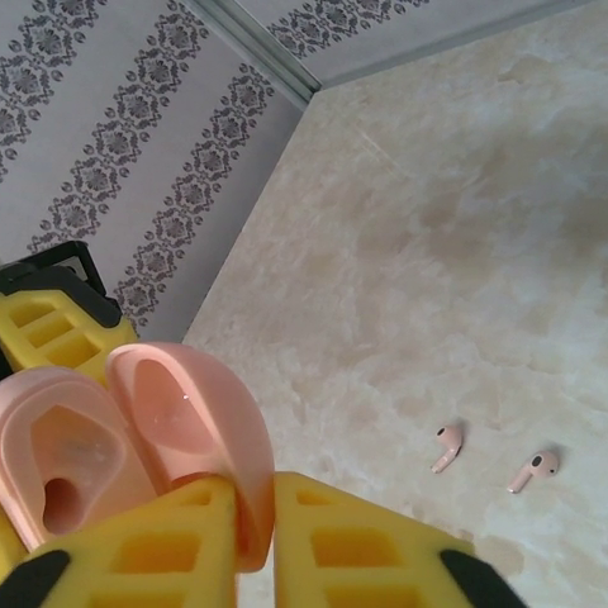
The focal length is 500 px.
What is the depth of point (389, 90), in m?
0.592
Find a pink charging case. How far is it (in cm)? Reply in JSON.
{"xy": [72, 452], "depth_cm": 8.6}
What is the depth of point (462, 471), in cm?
31.7
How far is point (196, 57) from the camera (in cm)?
73.0
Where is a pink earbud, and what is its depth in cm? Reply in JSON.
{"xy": [542, 465], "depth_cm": 27.0}
